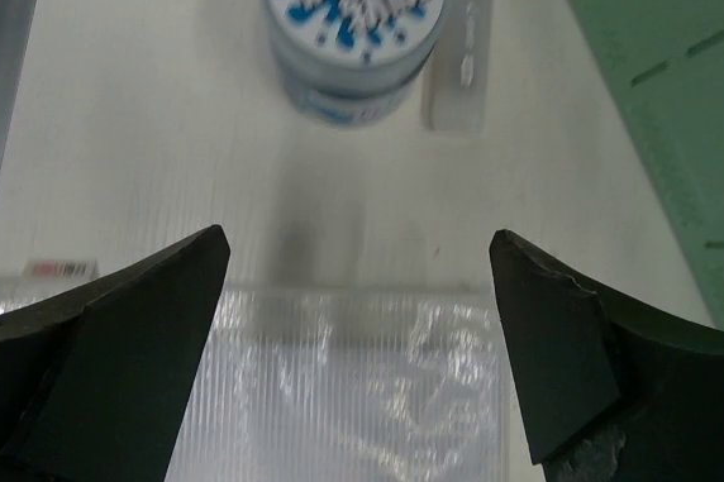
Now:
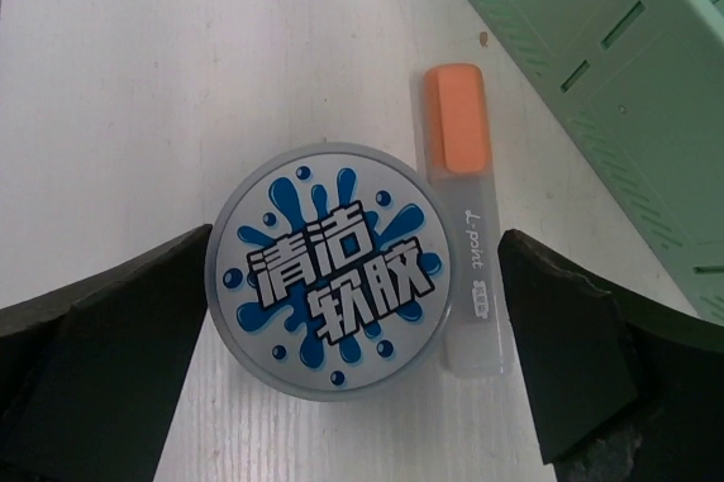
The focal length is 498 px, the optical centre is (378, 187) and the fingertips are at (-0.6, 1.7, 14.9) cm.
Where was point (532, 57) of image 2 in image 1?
out of view
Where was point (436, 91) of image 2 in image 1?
out of view
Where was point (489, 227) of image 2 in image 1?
[483, 21]
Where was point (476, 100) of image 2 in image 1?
out of view
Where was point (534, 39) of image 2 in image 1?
out of view
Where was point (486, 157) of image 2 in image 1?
out of view
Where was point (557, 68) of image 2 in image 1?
out of view
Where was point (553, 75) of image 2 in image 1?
out of view
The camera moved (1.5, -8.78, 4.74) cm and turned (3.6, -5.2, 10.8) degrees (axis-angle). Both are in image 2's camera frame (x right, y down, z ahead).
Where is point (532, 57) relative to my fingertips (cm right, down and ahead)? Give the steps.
Same point in image 1: out of view, so can't triangulate
Depth ~ 19.4 cm
Right of the camera = (x - centre x) * depth / focal length = (532 - 378) * 19.4 / 498 = 6.0 cm
Down from the camera = (y - centre y) * depth / focal length = (57 - 187) * 19.4 / 498 = -5.1 cm
Offset = (right, down, depth) - fingertips = (6.0, -5.1, 19.4) - (-0.6, 1.7, 14.9) = (6.6, -6.8, 4.5) cm
Between the fingers? no
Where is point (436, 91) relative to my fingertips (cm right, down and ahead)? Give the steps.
Same point in image 1: out of view, so can't triangulate
Depth ~ 18.9 cm
Right of the camera = (x - centre x) * depth / focal length = (436 - 378) * 18.9 / 498 = 2.2 cm
Down from the camera = (y - centre y) * depth / focal length = (91 - 187) * 18.9 / 498 = -3.6 cm
Offset = (right, down, depth) - fingertips = (2.2, -3.6, 18.9) - (-0.6, 1.7, 14.9) = (2.8, -5.3, 4.0) cm
Between the fingers? no
